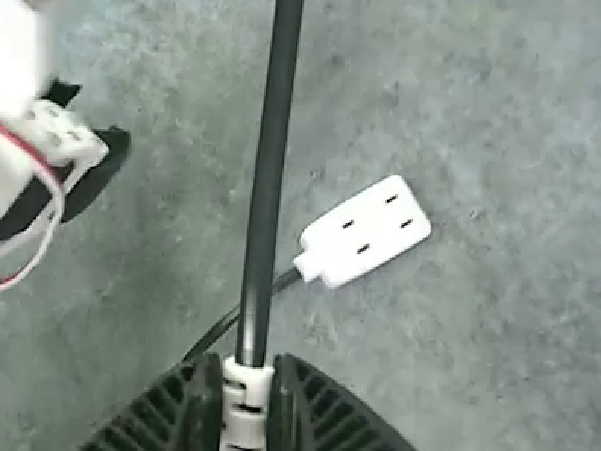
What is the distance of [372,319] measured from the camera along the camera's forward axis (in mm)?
303

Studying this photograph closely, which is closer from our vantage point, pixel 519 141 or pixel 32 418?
pixel 32 418

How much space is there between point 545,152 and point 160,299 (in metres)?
0.186

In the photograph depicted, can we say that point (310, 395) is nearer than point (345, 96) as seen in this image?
Yes

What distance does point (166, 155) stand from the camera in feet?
0.983

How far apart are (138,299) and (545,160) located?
19.3cm

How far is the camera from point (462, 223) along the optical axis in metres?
0.313

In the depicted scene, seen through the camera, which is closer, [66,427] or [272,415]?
[272,415]

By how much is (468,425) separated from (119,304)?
0.530ft

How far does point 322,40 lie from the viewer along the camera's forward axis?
12.35 inches

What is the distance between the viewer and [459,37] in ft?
1.057

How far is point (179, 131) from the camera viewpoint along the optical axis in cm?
30.1

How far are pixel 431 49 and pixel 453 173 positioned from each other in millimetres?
57

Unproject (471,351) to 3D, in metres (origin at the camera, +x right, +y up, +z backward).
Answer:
(0.076, -0.056, -0.308)

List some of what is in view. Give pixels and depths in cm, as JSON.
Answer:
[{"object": "white outlet socket", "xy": [363, 231], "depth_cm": 28.3}]

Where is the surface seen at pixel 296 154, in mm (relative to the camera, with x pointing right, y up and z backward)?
(-2, 32, -306)

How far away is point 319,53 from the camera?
313 mm

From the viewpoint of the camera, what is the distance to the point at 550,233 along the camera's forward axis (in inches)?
12.53
